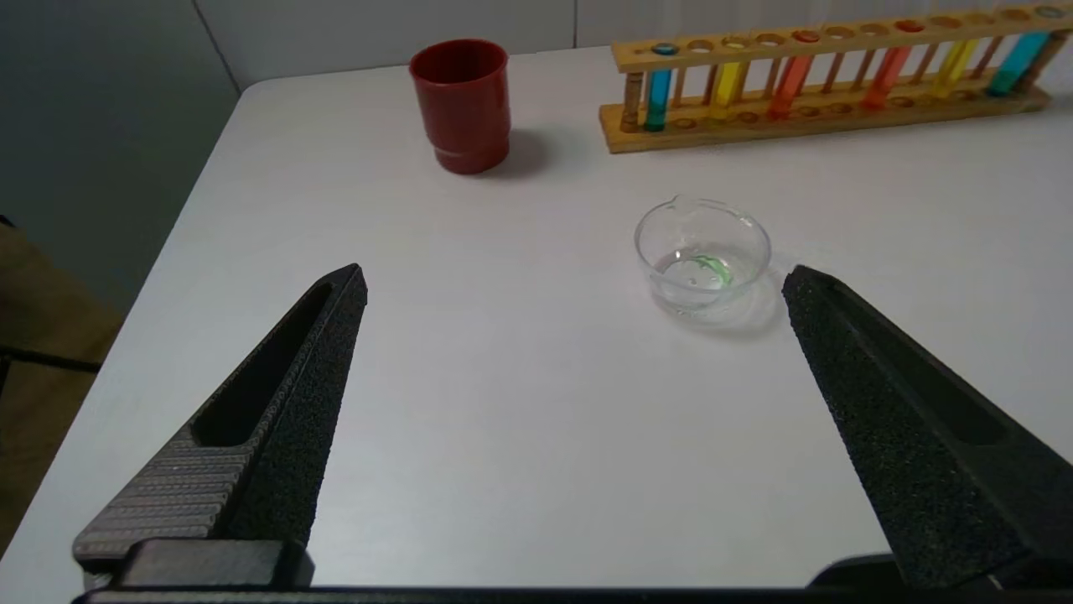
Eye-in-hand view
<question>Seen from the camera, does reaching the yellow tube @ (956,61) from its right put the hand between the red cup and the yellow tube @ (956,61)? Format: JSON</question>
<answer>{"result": "no"}</answer>
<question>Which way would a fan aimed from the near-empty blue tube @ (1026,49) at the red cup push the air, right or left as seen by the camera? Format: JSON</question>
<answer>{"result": "left"}</answer>
